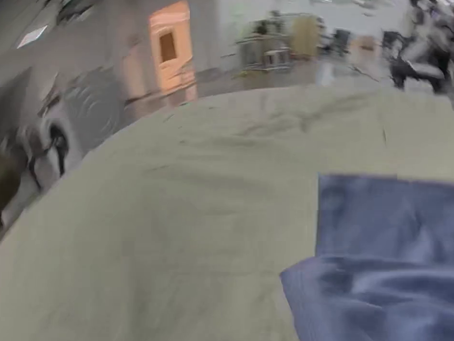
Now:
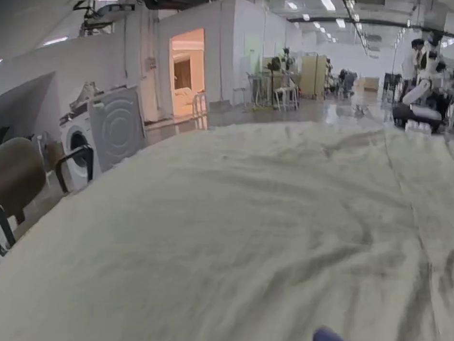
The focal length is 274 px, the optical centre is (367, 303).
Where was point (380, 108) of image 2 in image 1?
[377, 66]
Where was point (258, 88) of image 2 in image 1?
[247, 53]
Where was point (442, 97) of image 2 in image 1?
[443, 54]
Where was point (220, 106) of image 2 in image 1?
[209, 74]
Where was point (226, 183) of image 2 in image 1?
[172, 182]
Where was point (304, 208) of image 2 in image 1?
[259, 219]
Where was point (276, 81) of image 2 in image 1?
[266, 44]
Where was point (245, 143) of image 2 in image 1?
[210, 119]
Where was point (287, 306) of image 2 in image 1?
out of view
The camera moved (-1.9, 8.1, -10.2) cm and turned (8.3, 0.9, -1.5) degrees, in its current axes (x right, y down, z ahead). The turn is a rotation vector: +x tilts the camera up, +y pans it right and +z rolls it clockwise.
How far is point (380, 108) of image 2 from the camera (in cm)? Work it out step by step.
Match in image 1: (377, 66)
Lens distortion: too large to triangulate
Depth: about 458.4 cm
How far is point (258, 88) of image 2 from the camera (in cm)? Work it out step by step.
Match in image 1: (247, 53)
Lens distortion: too large to triangulate
Depth: about 459.9 cm
